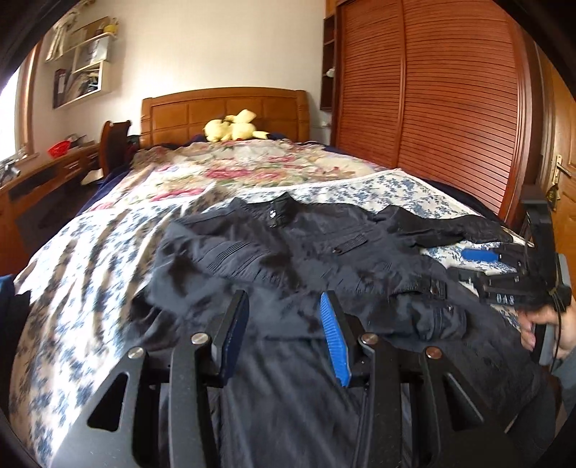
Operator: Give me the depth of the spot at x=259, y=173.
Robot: Depth: 93.5 cm.
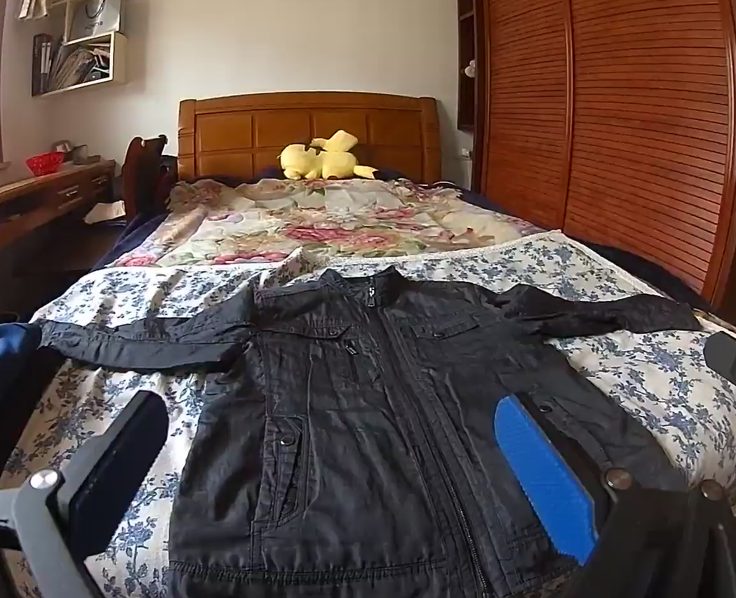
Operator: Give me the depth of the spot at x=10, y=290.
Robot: Depth: 100.5 cm.
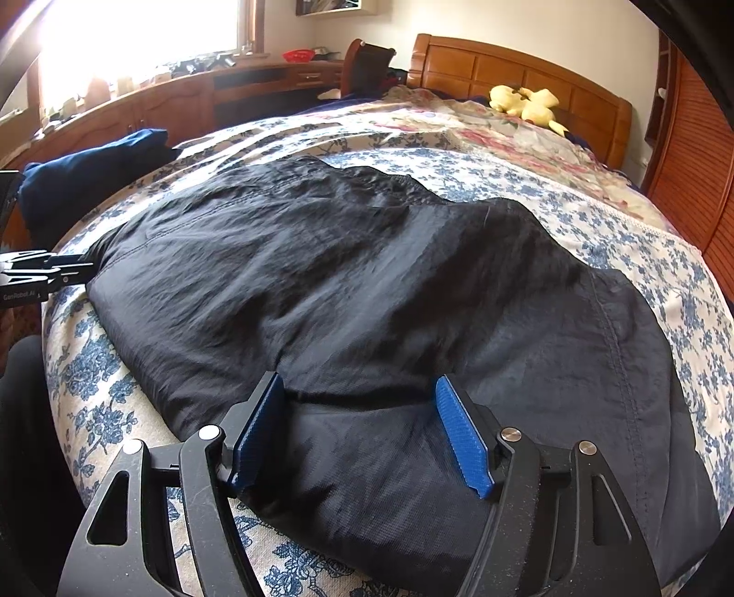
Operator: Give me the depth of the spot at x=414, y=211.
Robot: Depth: 21.4 cm.
